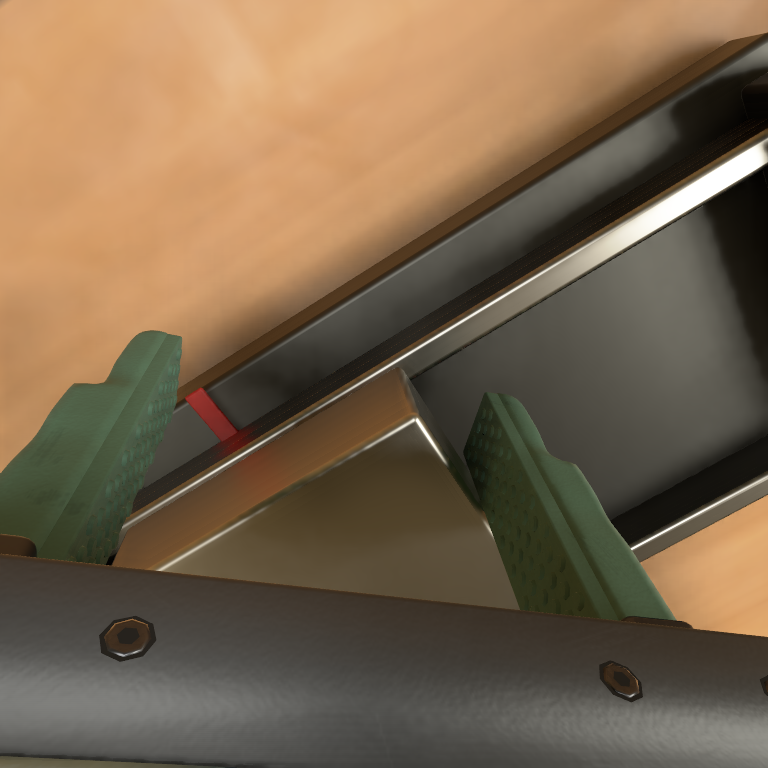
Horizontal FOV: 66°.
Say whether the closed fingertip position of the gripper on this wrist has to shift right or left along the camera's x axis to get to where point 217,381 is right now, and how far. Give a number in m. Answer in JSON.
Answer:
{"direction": "left", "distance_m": 0.035}

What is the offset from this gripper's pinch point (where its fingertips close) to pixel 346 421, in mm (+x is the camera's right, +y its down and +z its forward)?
(4, 6, -8)

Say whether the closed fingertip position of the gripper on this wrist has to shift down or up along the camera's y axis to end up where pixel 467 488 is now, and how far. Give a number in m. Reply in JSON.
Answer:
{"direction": "down", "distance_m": 0.021}

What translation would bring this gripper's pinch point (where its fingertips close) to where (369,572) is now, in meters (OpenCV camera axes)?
(0.010, 0.042, -0.007)

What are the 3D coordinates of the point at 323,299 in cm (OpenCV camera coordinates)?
(-1.8, -2.5, 17.7)

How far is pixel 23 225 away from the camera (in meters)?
0.164

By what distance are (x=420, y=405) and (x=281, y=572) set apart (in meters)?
0.052

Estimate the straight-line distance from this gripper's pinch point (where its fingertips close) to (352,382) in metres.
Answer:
0.008

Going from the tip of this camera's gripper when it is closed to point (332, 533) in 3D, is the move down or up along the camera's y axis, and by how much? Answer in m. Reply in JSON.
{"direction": "down", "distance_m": 0.031}

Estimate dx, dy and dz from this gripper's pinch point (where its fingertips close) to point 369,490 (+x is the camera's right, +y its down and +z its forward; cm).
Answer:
(1.0, 2.1, -1.7)

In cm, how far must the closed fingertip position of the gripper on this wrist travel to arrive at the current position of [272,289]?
4.7

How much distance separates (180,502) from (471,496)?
0.078 m

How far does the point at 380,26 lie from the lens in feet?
0.509

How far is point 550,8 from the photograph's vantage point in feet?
0.518

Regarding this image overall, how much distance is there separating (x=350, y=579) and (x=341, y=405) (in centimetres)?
4.3

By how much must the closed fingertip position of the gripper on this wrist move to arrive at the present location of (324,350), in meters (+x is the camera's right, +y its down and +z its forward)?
(-0.004, -0.013, 0.017)

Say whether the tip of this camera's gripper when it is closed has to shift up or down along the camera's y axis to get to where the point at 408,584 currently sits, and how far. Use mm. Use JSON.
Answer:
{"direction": "down", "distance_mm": 46}

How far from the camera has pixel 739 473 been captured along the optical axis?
191 millimetres

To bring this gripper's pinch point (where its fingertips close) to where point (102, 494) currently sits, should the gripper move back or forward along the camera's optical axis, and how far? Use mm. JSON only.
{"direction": "back", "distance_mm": 62}

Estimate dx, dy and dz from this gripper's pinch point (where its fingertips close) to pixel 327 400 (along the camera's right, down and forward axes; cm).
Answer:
(-0.2, 0.1, 0.7)
